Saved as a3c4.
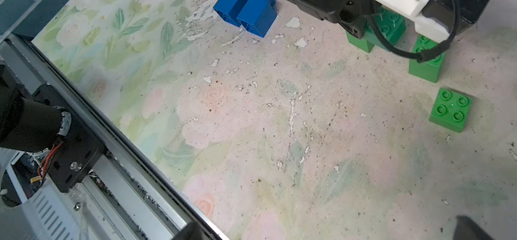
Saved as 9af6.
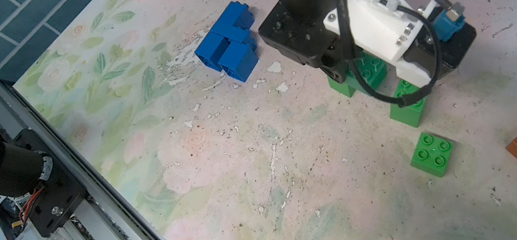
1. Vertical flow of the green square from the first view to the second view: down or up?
Down
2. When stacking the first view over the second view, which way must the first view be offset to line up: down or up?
Down
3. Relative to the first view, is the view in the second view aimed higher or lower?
Higher
